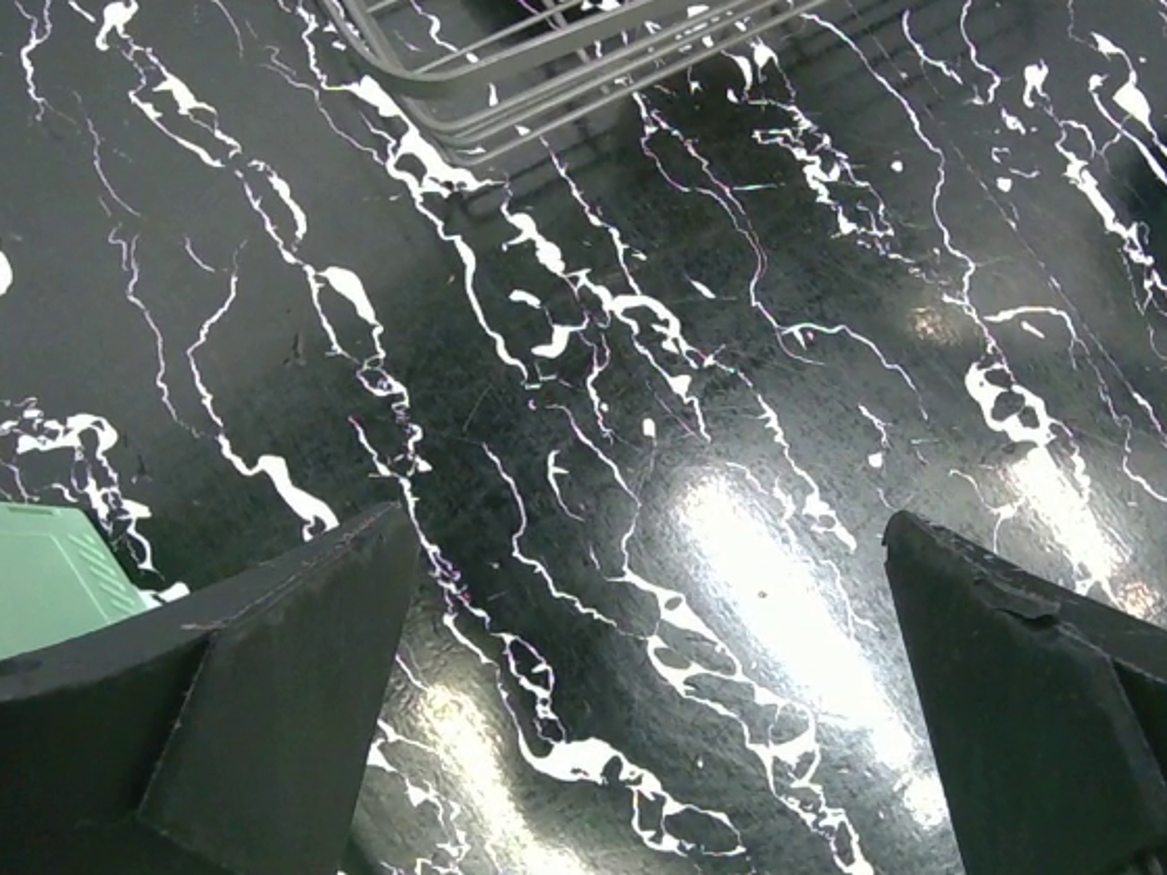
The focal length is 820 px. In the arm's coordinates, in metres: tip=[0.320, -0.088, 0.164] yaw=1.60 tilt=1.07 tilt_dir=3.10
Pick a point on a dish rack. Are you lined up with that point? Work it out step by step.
Dish rack: at (407, 7)
Going straight down, the gripper lands at: (601, 556)
Gap right in the picture ≈ -0.085 m
Gap up in the picture ≈ 0.217 m
Picture right, in the arm's axes = (cos(yaw), sin(yaw)) = (cos(1.60), sin(1.60)) = (-0.029, 1.000)
Picture up, in the arm's axes = (-sin(yaw), cos(yaw)) = (-1.000, -0.029)
Move = gap right × picture right + gap up × picture up = -0.085 × (-0.029, 1.000) + 0.217 × (-1.000, -0.029) = (-0.215, -0.091) m
Goal = tip + move = (0.320, -0.088) + (-0.215, -0.091) = (0.105, -0.179) m
Distance to move = √((-0.215)² + (-0.091)²) = 0.233 m
Lined up (within 0.02 m)? 0.233 ≥ 0.02, so no
